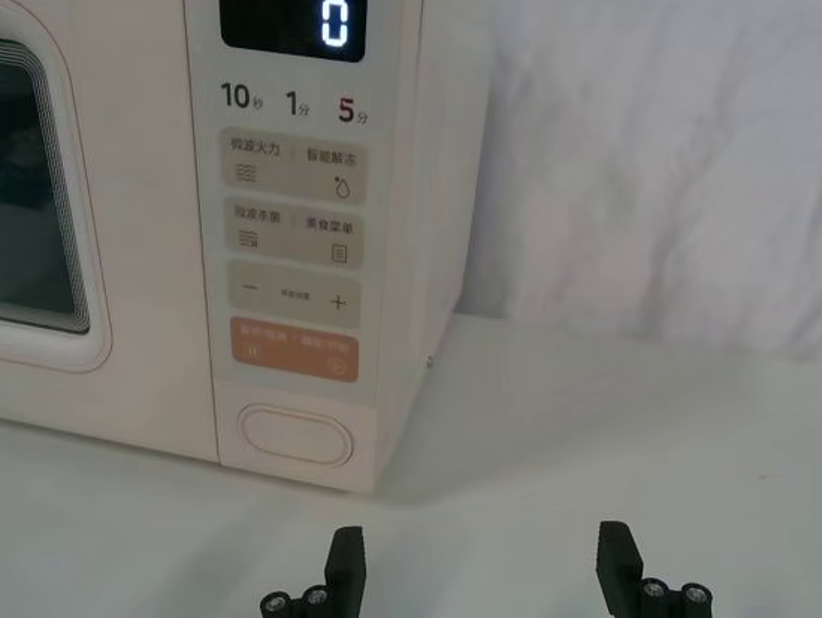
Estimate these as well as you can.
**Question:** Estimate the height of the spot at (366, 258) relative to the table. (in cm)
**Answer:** 13.4 centimeters.

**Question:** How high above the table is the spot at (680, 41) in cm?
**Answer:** 23.8 centimeters.

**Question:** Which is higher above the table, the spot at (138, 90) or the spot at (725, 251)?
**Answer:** The spot at (138, 90).

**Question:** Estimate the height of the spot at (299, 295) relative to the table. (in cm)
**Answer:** 11.4 centimeters.

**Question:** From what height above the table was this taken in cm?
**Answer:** 21.7 centimeters.

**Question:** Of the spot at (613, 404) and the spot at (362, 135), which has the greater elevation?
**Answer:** The spot at (362, 135).

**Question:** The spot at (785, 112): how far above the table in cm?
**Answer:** 19.6 centimeters.

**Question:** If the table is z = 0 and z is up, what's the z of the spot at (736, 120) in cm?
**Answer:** 18.4 centimeters.

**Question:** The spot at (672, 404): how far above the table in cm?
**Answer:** 0.0 centimeters.

